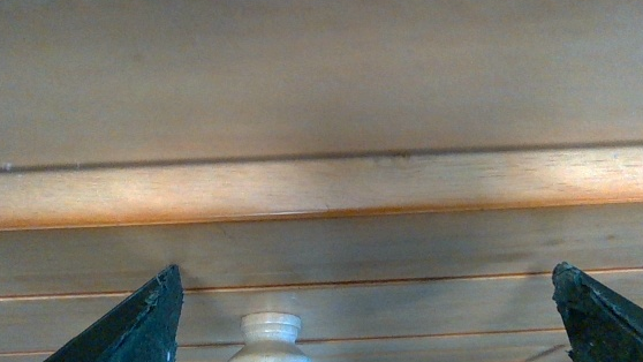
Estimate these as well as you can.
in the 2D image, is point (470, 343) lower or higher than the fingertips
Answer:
lower
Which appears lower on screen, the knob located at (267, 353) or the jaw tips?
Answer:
the knob located at (267, 353)
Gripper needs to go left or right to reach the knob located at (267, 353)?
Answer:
left
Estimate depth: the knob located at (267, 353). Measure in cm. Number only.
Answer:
11.4
